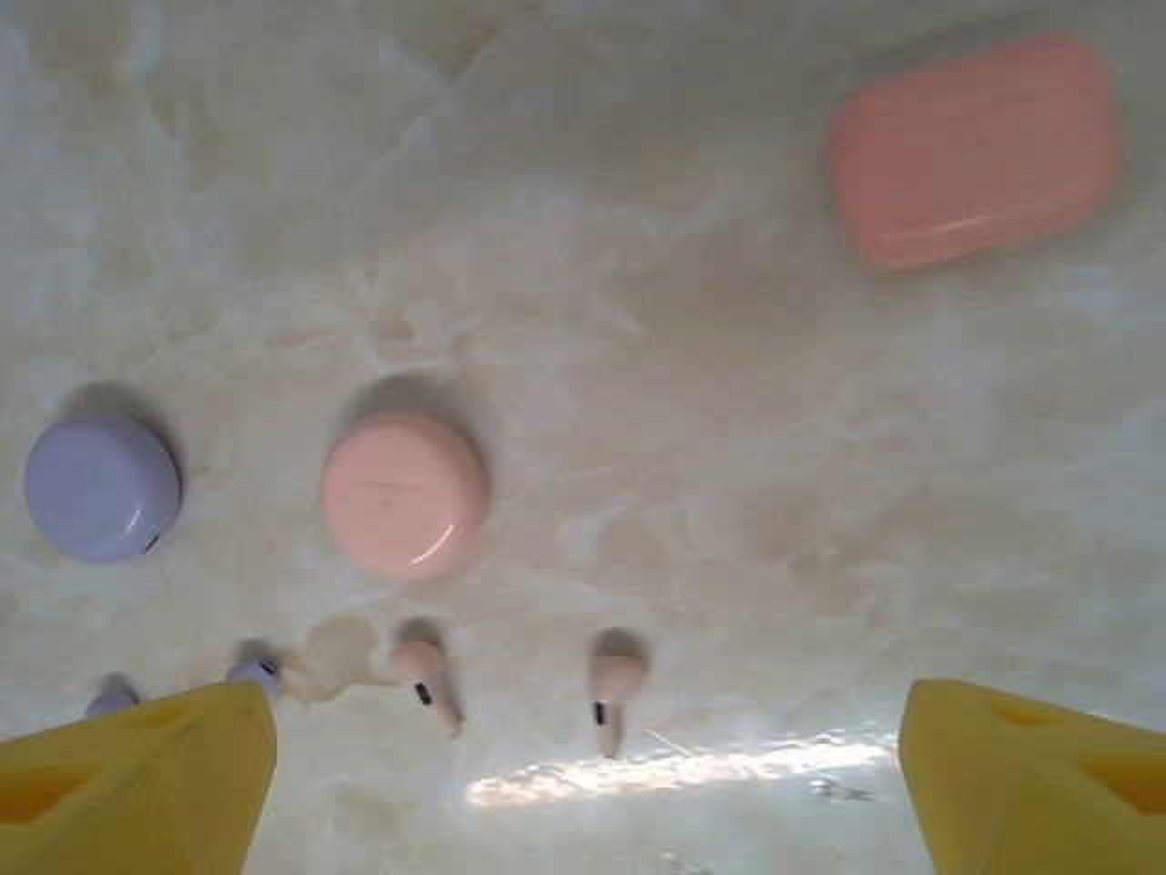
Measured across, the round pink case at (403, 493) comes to 4.8 cm.
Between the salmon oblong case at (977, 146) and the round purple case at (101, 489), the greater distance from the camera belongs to the round purple case.
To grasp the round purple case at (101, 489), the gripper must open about 4.8 cm.
